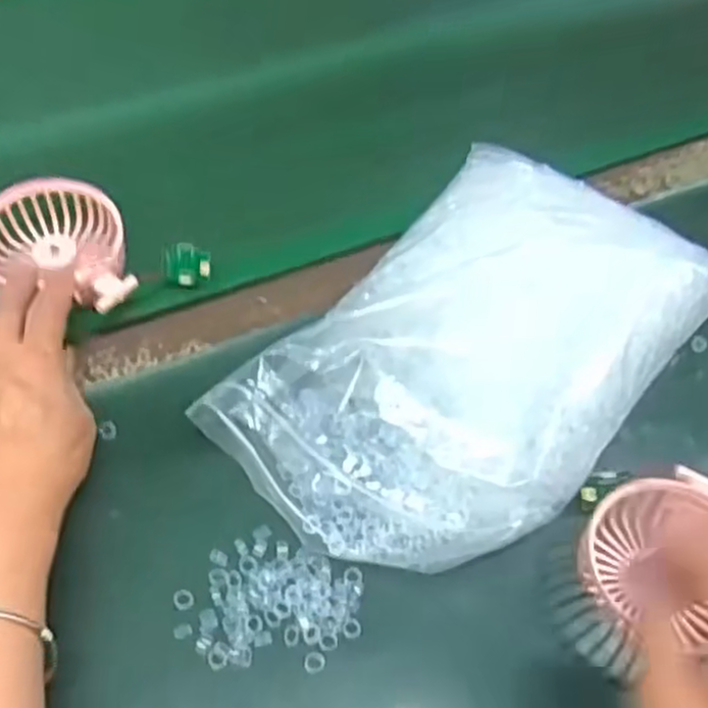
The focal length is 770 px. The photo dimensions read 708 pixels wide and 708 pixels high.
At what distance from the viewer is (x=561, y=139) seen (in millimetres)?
611

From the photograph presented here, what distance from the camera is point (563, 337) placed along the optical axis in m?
0.439

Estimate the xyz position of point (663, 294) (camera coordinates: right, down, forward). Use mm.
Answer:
(178, -33, 462)

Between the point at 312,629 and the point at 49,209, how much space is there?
0.327 meters

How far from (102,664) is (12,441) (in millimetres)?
115

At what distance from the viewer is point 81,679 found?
1.116 ft

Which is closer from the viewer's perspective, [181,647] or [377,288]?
[181,647]

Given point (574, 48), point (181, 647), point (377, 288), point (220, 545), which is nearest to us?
point (181, 647)

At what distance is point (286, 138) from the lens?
2.052ft

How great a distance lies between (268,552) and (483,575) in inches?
4.52

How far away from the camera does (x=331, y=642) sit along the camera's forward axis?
14.52 inches

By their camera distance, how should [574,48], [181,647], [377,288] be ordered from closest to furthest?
[181,647] < [377,288] < [574,48]

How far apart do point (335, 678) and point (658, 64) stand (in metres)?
0.609

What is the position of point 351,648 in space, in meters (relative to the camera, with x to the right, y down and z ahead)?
(-0.001, 0.146, 0.370)

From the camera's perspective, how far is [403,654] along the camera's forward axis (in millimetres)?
377

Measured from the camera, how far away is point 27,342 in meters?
0.402

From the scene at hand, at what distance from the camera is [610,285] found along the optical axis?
1.478 feet

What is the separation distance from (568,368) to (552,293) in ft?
0.148

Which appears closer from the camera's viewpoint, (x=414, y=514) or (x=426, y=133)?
(x=414, y=514)

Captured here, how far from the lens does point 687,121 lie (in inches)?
26.10

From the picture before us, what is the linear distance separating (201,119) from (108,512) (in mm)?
359

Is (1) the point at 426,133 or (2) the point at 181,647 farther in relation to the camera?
(1) the point at 426,133

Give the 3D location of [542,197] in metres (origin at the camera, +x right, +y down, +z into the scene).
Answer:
(0.113, -0.093, 0.489)
